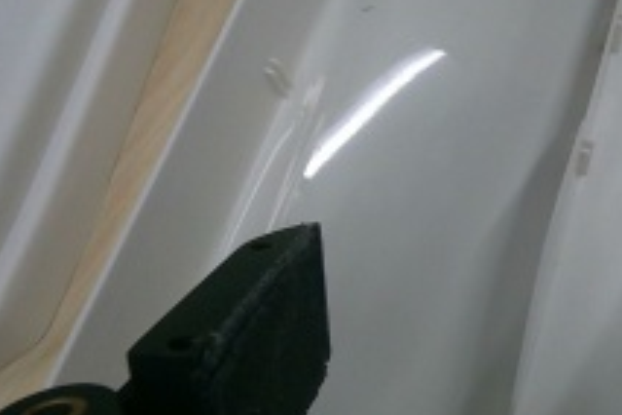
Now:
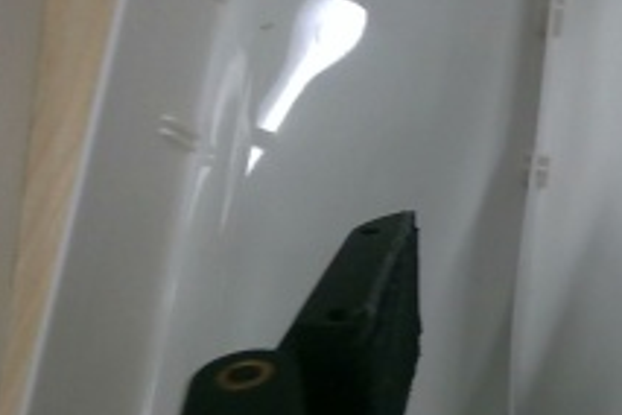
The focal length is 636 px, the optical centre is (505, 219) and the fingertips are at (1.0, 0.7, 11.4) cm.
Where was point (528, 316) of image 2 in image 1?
[546, 313]
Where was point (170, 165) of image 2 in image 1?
[264, 107]
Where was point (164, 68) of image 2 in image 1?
[280, 21]
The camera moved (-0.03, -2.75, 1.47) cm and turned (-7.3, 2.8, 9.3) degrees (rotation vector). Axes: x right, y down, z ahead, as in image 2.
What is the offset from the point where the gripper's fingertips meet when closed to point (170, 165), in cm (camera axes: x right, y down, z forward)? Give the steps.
In image 1: (264, 107)
Lens distortion: small
Corrected for the turn = (264, 107) rotated by (7.3, -2.8, -9.3) degrees = (198, 64)
Disparity in y = 64 − 165 = -101 px
Pixels from centre = 64 − 219 = -155 px
Depth = (focal length × move down − pixels from centre × move ahead) ÷ disparity = (636 × (-2.75) − (-155) × 1.47) ÷ (-101) = (-1749 − (-227.85)) ÷ (-101) = -1521.15 ÷ (-101) = 15.1 cm
Right of the camera = (x − centre x) × depth ÷ focal length = (170 − 505) × 15.1 ÷ 636 = -8.0 cm
Down from the camera = (y − centre y) × depth ÷ focal length = (165 − 219) × 15.1 ÷ 636 = -1.3 cm
Offset = (right, down, depth) − fingertips = (-8.0, -1.3, 15.1) − (1.0, 0.7, 11.4) = (-9.0, -2.0, 3.7) cm
Between the fingers? no
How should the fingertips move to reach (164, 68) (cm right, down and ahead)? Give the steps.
In image 1: (280, 21)
Lens distortion: small
Corrected for the turn = (280, 21) rotated by (7.3, -2.8, -9.3) degrees = (195, -32)
Disparity in y = -32 − 68 = -100 px
Pixels from centre = -32 − 219 = -251 px
Depth = (focal length × move down − pixels from centre × move ahead) ÷ disparity = (636 × (-2.75) − (-251) × 1.47) ÷ (-100) = (-1749 − (-368.97)) ÷ (-100) = -1380.03 ÷ (-100) = 13.8 cm
Right of the camera = (x − centre x) × depth ÷ focal length = (164 − 505) × 13.8 ÷ 636 = -7.4 cm
Down from the camera = (y − centre y) × depth ÷ focal length = (68 − 219) × 13.8 ÷ 636 = -3.3 cm
Offset = (right, down, depth) − fingertips = (-7.4, -3.3, 13.8) − (1.0, 0.7, 11.4) = (-8.4, -4.0, 2.4) cm
Between the fingers? no
